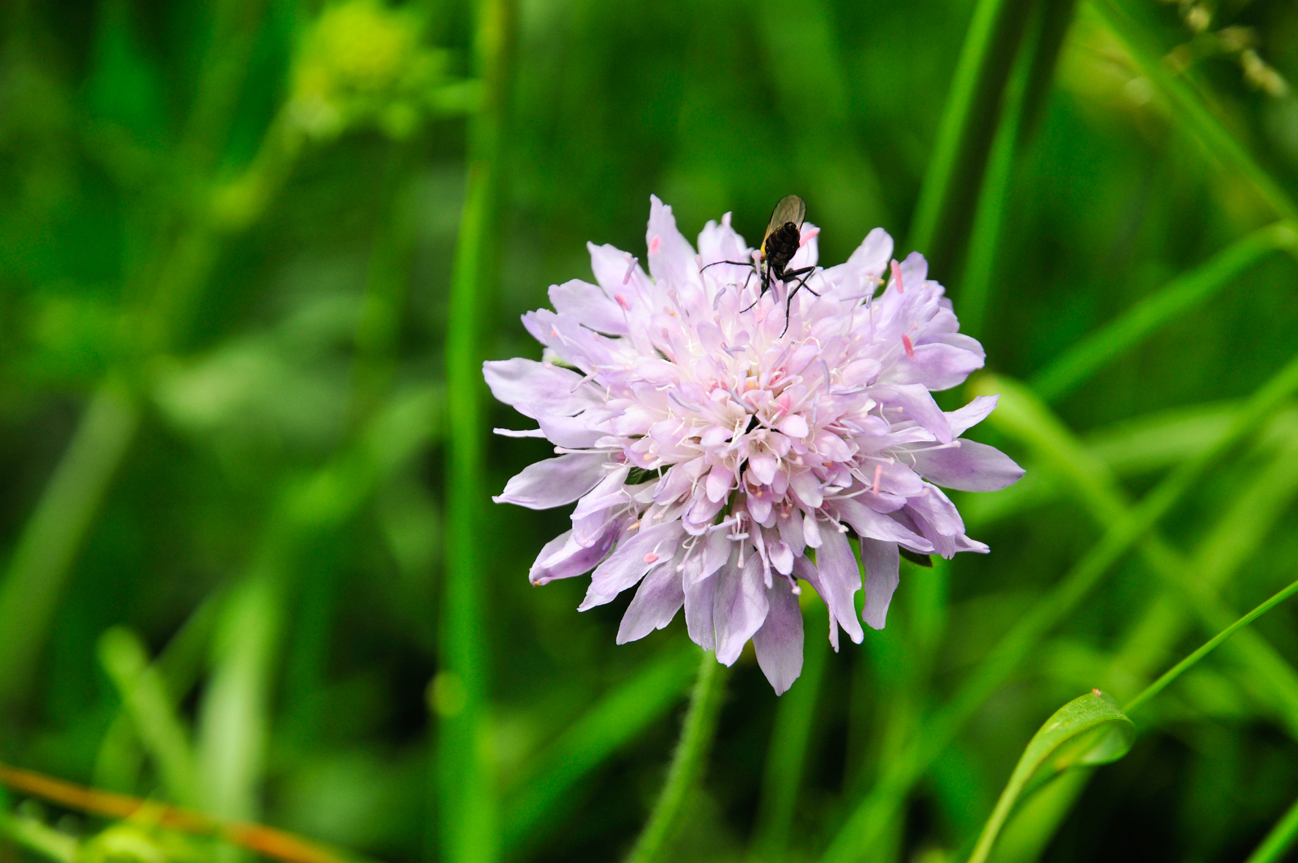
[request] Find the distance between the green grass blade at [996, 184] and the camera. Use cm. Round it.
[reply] 10 cm
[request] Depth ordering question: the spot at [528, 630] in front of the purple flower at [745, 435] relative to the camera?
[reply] No
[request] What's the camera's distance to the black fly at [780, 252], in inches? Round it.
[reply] 3 in
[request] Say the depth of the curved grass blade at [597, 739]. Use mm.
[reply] 108 mm
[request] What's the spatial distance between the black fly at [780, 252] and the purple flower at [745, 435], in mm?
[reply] 12 mm
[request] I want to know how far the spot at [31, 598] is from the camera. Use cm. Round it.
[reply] 13 cm
